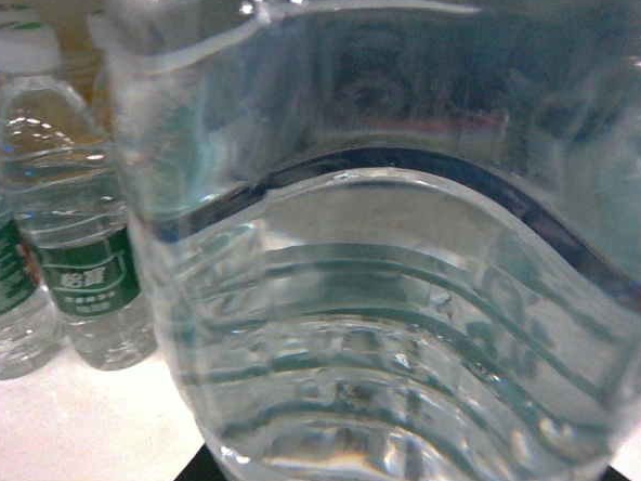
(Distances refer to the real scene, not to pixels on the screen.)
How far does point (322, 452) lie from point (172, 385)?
10.15 inches

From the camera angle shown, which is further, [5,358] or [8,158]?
[5,358]

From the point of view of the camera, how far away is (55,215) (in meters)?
0.246

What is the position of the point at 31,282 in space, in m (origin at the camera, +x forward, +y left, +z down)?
(0.294, 0.196, 0.028)

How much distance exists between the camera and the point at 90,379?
0.314 m

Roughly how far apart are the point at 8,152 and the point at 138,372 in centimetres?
17.3

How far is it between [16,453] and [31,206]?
0.156 metres

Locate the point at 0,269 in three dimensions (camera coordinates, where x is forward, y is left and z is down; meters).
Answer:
(0.270, 0.199, 0.018)

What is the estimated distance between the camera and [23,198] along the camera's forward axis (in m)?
0.242

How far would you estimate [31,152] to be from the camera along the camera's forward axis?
23.2cm

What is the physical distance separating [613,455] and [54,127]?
386 mm

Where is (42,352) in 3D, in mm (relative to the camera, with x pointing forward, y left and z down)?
(316, 204, 83)

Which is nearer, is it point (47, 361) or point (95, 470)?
point (95, 470)

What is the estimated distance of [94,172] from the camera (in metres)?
0.245

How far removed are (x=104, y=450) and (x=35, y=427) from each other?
0.053 meters

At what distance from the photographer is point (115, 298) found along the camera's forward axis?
0.284m

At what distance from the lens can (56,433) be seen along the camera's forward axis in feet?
0.910

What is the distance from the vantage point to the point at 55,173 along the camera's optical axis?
0.236 meters

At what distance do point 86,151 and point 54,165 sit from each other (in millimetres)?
17

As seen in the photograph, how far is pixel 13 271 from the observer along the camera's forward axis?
0.912 feet

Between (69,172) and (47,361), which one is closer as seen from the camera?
(69,172)
